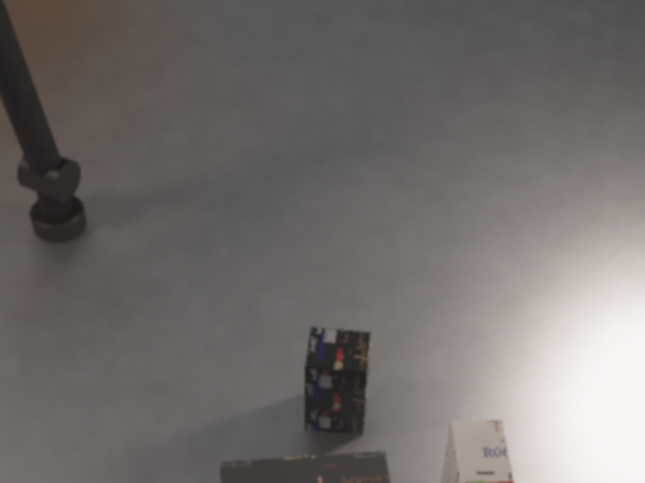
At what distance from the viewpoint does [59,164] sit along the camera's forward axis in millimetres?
1615

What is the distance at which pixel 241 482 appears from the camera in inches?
51.31

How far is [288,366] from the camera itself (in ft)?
4.983

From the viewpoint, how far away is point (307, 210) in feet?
5.721

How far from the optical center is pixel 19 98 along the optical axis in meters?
1.498

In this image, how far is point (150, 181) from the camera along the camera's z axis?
1789 mm
